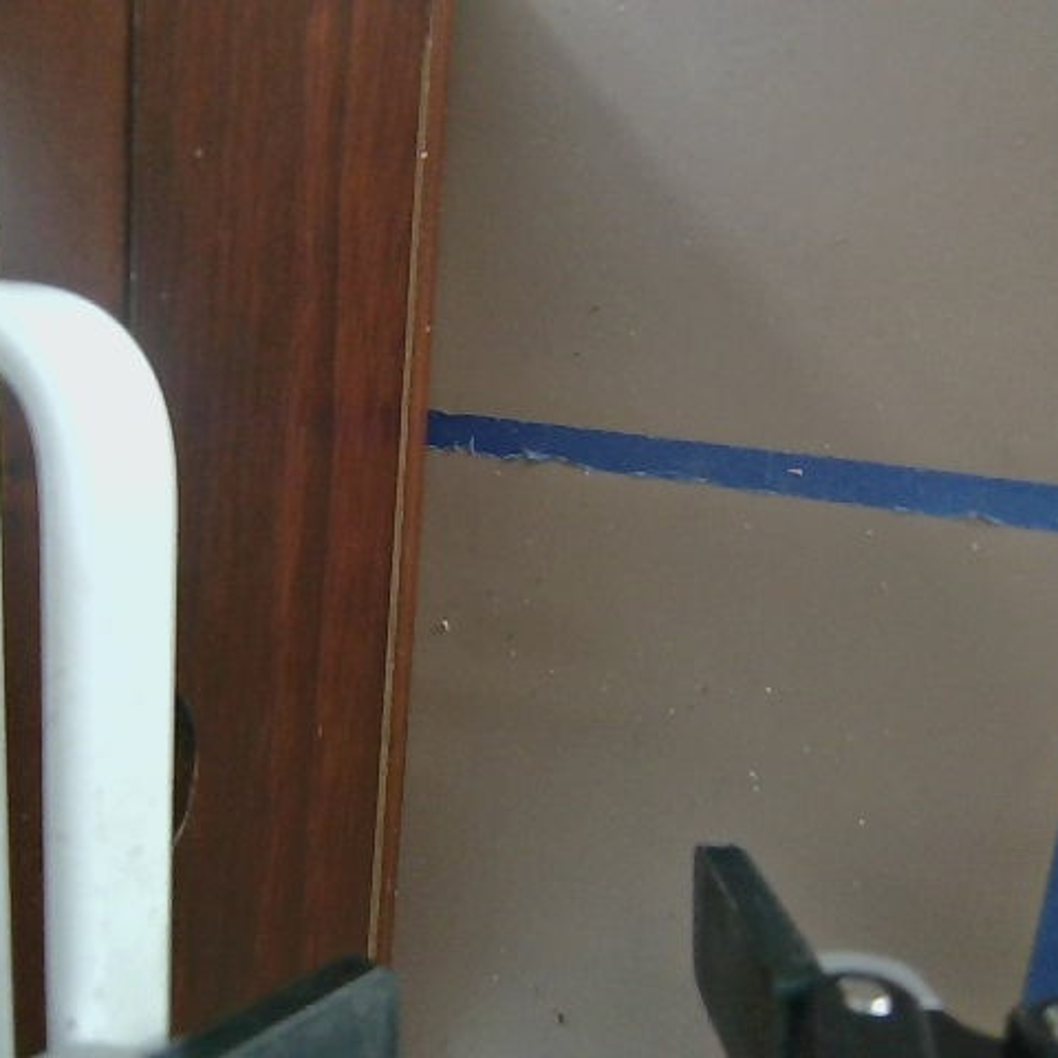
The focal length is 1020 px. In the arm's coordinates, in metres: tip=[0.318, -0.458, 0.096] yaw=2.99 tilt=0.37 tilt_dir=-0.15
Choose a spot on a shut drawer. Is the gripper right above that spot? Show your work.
Shut drawer: at (272, 441)
Spot straight below the gripper: (647, 726)
Gap right in the picture ~ -0.057 m
Gap up in the picture ~ 0.073 m
Picture right, in the arm's axes = (cos(yaw), sin(yaw)) = (cos(2.99), sin(2.99)) = (-0.989, 0.151)
Picture up, in the arm's axes = (-sin(yaw), cos(yaw)) = (-0.151, -0.989)
Move = gap right * picture right + gap up * picture up = -0.057 * (-0.989, 0.151) + 0.073 * (-0.151, -0.989) = (0.045, -0.081) m
Goal = tip + move = (0.318, -0.458) + (0.045, -0.081) = (0.363, -0.539) m
Distance to move = sqrt(0.045**2 + (-0.081)**2) = 0.093 m
Lined up (within 0.02 m)? 0.093 >= 0.02, so no
